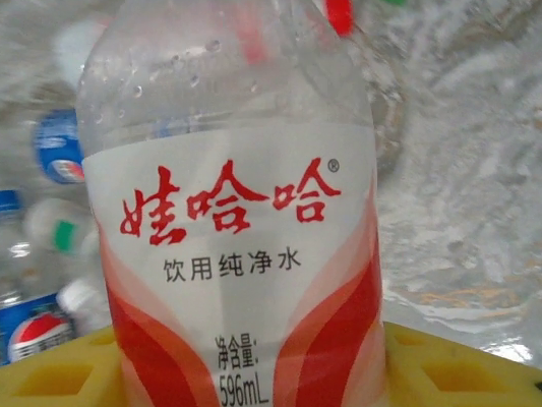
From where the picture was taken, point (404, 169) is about 28 centimeters away.
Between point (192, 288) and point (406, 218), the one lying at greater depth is point (406, 218).
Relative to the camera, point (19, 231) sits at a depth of 35 centimeters.
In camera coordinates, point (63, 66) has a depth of 27 centimeters.
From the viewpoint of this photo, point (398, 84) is 27 centimeters away.
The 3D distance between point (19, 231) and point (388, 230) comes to 32 centimeters.
